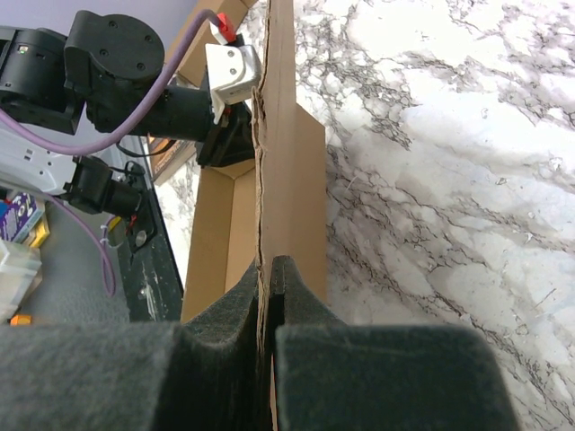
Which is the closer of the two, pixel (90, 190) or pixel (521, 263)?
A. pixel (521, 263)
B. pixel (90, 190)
A. pixel (521, 263)
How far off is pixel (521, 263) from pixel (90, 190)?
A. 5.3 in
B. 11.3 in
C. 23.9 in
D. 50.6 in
C. 23.9 in
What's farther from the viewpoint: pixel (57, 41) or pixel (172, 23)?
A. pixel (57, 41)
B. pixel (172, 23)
B. pixel (172, 23)
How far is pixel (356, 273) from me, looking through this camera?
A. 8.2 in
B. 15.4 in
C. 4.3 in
B. 15.4 in
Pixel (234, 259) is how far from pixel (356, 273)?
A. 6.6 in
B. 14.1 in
A. 6.6 in
